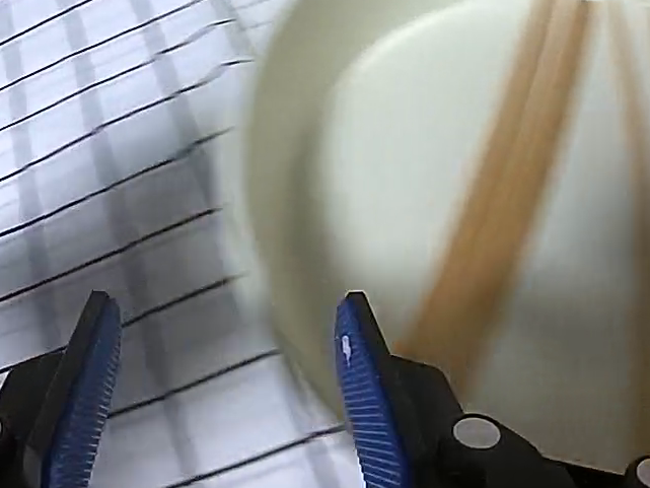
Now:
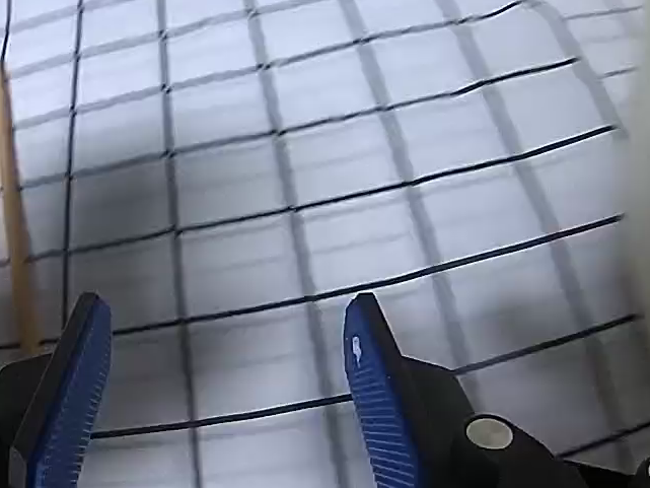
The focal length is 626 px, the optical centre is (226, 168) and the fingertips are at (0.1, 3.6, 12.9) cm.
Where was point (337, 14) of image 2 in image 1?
[85, 108]
